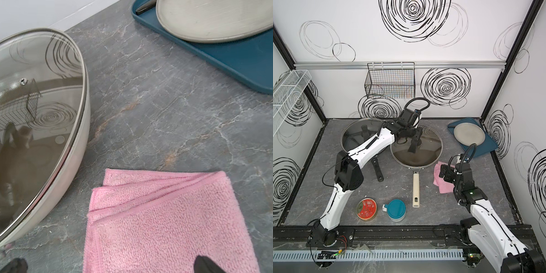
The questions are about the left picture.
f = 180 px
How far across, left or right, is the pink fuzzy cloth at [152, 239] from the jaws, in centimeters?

4.1 centimeters right.

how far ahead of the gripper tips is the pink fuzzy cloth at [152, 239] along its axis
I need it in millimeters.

72 millimeters.

